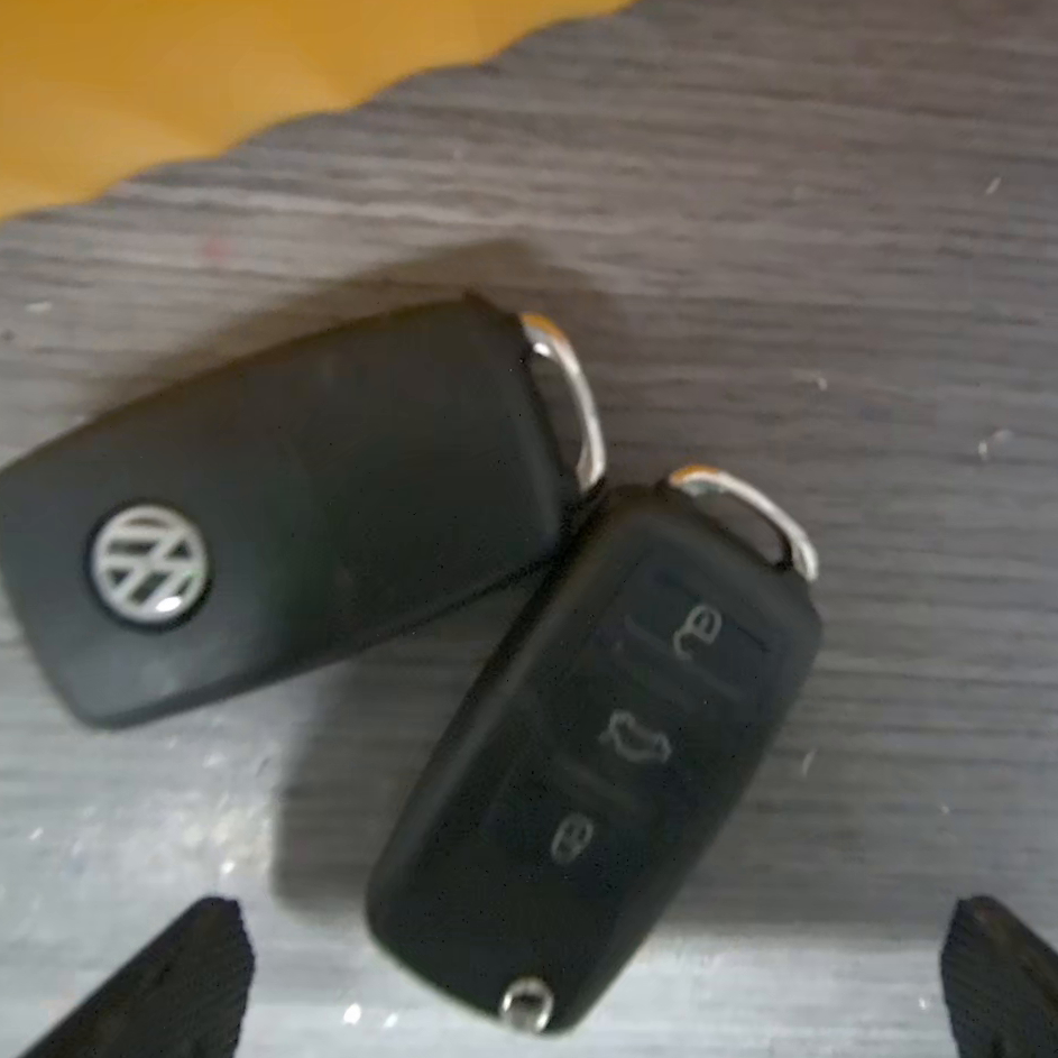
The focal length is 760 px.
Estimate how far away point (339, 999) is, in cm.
10.8
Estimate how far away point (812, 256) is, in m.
0.096
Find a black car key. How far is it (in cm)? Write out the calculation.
Position in the image: (608, 737)
Endpoints: (487, 667), (723, 820)
Size in pixels = √((723 − 487)² + (820 − 667)²) = 281 px
True size ≈ 3.2 cm
Distance from the camera = focal length × true size / size in pixels = 760 × 3.2 / 281 = 8.7 cm
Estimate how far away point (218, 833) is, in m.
0.105
